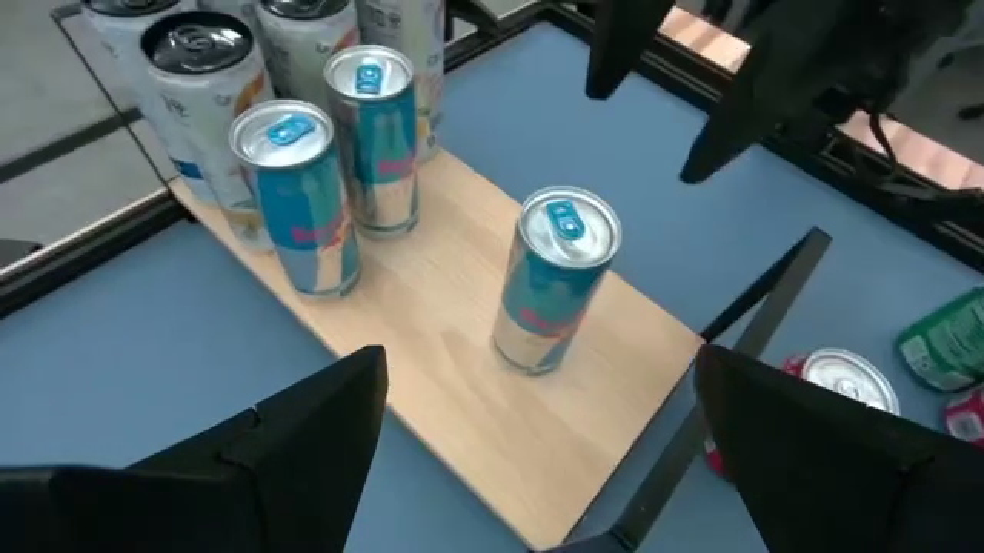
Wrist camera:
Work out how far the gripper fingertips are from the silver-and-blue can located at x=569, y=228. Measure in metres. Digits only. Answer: 0.139
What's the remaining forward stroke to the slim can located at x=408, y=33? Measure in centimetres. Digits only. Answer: 27.1
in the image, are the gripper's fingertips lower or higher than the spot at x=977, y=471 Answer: higher
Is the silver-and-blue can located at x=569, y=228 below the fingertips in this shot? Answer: no
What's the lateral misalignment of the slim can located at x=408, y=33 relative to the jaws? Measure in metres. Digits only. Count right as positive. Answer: -0.070
